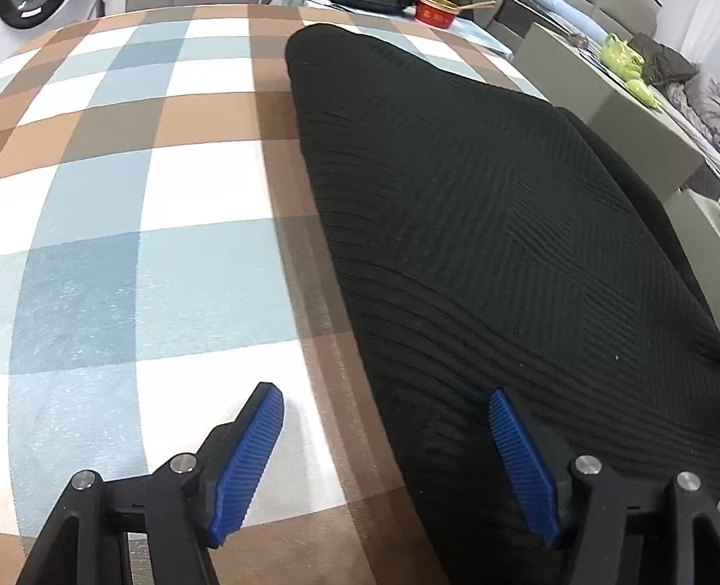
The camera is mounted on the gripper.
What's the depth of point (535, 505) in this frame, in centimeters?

approx. 7.1 cm

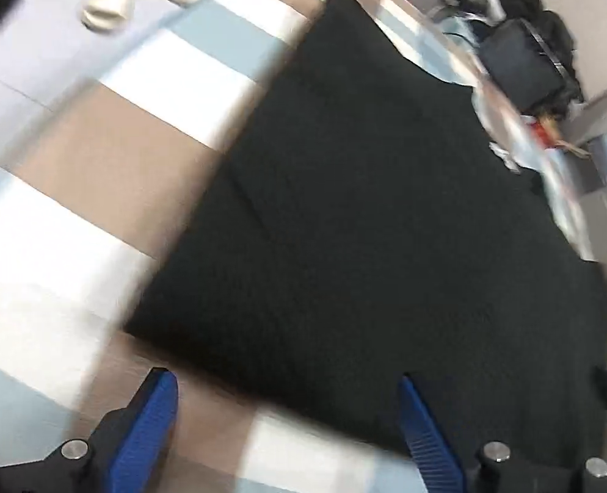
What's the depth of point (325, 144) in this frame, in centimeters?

approx. 25.7 cm

